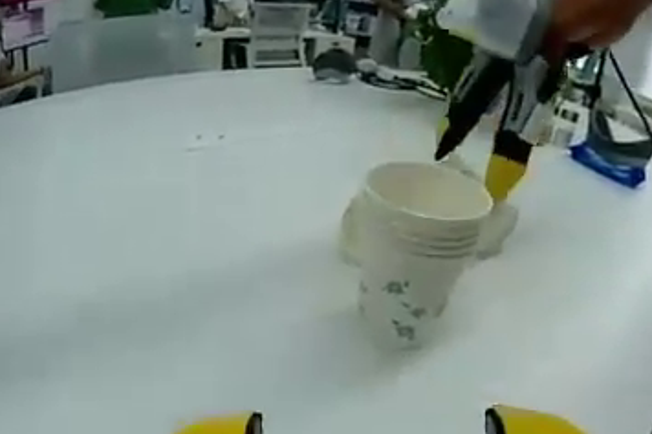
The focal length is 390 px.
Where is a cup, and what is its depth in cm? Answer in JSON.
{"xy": [420, 217], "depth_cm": 18.6}
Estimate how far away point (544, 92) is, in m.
0.283
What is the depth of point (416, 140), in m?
0.647
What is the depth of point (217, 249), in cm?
31.1
